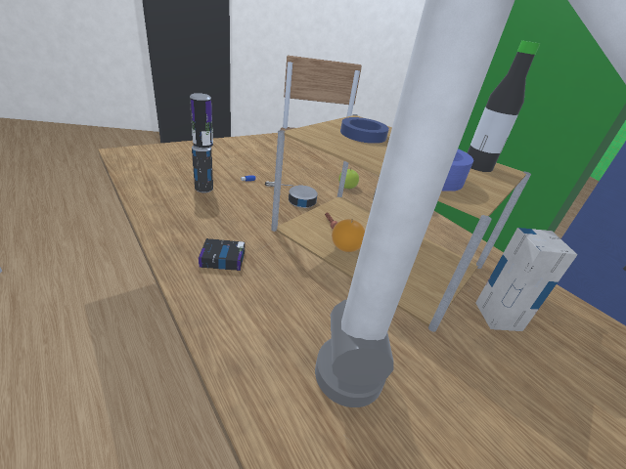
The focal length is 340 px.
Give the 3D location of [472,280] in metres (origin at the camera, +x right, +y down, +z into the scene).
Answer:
(0.384, 0.112, 0.816)

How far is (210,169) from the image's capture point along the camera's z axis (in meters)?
0.971

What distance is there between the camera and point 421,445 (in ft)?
1.597

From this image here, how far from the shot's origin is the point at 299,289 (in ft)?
2.351

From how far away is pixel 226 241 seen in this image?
0.774 m

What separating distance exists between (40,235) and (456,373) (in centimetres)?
192.5

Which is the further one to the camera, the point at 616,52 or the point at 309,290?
the point at 309,290

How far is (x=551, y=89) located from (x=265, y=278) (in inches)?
69.49

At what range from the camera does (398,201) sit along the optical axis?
34.6cm

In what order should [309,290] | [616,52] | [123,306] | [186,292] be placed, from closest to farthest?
[616,52]
[186,292]
[309,290]
[123,306]

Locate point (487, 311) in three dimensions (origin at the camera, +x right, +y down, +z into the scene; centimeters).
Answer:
(36.3, 15.9, 70.6)

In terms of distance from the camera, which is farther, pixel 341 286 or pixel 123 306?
pixel 123 306

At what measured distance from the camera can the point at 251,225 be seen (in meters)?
0.893

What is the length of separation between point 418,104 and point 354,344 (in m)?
0.311

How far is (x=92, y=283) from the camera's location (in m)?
1.453

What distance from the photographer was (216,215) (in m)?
0.910

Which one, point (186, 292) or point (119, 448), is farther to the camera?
point (119, 448)

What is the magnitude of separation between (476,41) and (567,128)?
1806mm

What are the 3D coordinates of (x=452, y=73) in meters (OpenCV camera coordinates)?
(0.113, -0.131, 0.276)

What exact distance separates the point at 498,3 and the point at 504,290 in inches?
21.62

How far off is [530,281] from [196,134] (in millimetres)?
838

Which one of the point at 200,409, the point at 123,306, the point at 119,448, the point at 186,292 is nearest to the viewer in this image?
the point at 186,292

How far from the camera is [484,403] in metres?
0.554
